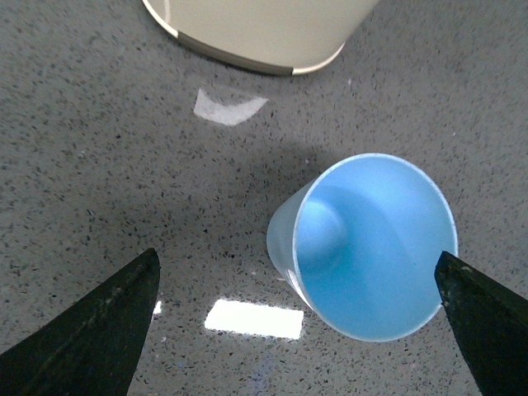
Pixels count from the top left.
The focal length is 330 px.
Determine whether the blue cup at <358, 239> is positioned to the right of the gripper in the frame. (yes/no) Answer: Yes.
How much reach is still needed along the approach axis to get level with the blue cup at <358, 239>? Answer: 3.5 inches more.
